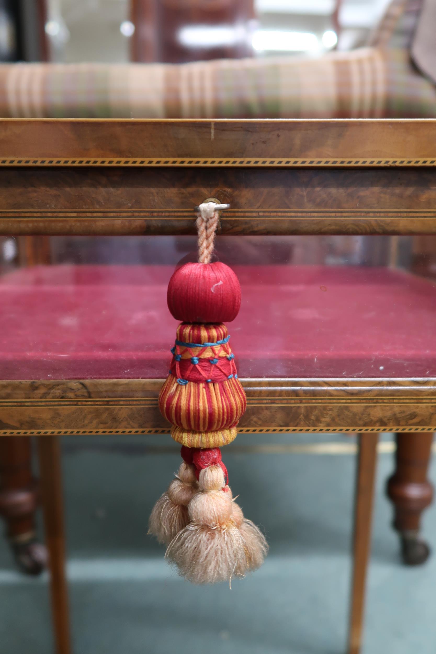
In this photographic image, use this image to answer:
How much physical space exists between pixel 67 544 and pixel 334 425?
0.70 metres

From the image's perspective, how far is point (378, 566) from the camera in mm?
862

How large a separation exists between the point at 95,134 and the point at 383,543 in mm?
898

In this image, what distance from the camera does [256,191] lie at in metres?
0.35

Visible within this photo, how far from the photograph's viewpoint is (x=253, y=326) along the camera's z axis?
1.40 ft

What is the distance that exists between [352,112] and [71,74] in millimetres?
312

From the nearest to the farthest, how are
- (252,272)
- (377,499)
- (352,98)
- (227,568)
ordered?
1. (227,568)
2. (252,272)
3. (352,98)
4. (377,499)

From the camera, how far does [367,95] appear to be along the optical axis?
517mm

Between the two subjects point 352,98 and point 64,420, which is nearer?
point 64,420

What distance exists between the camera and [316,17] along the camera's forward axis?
3.80ft

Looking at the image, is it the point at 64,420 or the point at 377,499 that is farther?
the point at 377,499

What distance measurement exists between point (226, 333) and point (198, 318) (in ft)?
0.09

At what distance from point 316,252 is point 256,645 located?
0.62 meters

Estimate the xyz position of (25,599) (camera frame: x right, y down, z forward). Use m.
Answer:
(-0.32, 0.46, 0.79)

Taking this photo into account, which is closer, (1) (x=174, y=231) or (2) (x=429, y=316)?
(1) (x=174, y=231)

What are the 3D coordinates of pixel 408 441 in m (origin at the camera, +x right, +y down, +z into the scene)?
(0.33, 0.20, 0.82)

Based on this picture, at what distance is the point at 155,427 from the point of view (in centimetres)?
38

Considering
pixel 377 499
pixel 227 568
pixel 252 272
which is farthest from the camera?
pixel 377 499

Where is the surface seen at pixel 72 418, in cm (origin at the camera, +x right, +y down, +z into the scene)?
(-11, 7, 38)

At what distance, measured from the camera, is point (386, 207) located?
0.36 meters

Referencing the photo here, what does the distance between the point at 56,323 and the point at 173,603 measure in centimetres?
57

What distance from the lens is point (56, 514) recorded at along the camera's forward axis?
0.71 metres

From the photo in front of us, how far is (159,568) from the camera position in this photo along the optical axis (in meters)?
0.83
